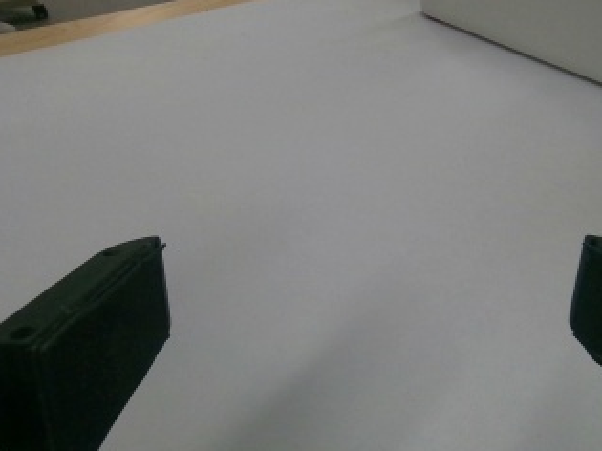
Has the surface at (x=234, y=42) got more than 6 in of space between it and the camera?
yes
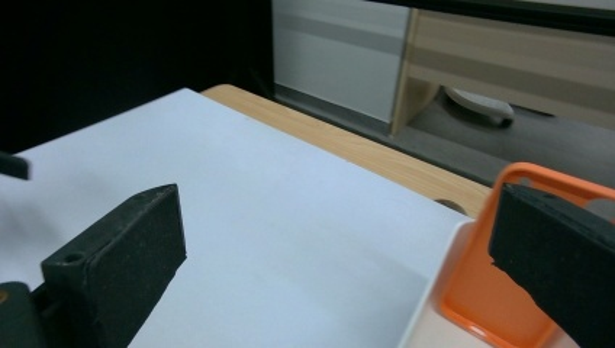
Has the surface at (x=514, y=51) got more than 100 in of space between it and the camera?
no
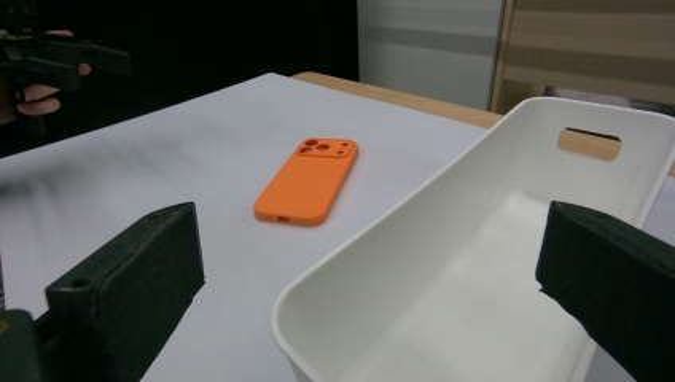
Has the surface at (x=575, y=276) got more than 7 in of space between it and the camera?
no
